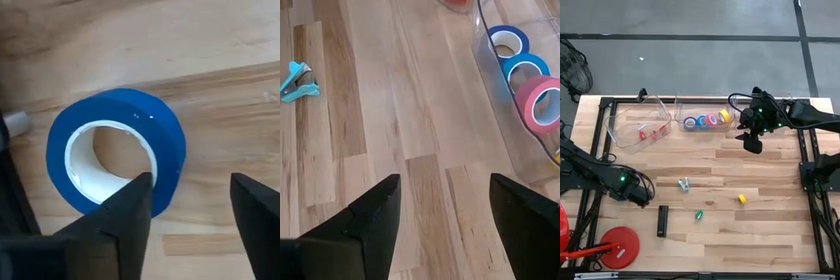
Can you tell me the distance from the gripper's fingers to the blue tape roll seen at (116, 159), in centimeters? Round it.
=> 5 centimeters
